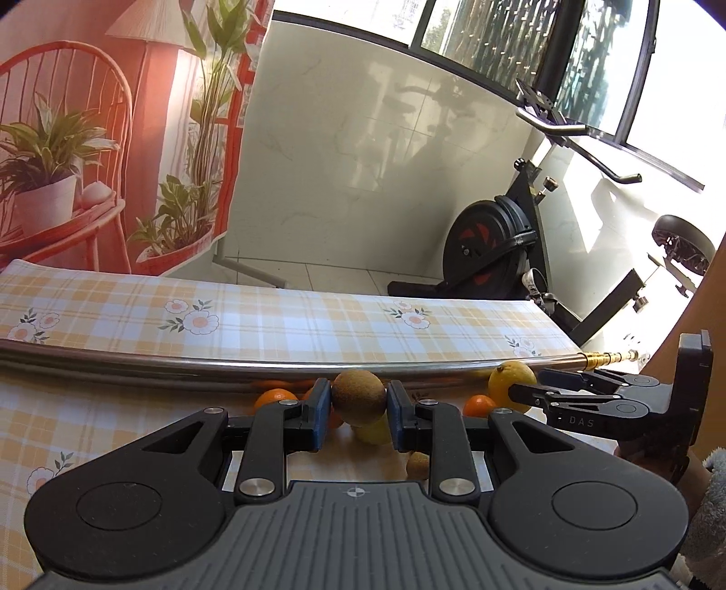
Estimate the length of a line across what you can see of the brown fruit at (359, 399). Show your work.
Actual span ~ 2.5 cm
Endpoints: (359, 369), (359, 426)
Span in pixels = 426 - 369 = 57 px
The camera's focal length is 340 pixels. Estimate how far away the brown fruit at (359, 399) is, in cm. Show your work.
Distance from the camera = focal length * actual span / span in pixels = 340 * 2.5 / 57 = 14.9 cm
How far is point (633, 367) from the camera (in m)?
0.516
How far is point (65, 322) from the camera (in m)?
0.257
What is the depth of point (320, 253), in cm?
147.4
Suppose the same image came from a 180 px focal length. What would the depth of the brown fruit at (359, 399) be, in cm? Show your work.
Distance from the camera = focal length * actual span / span in pixels = 180 * 2.5 / 57 = 7.9 cm
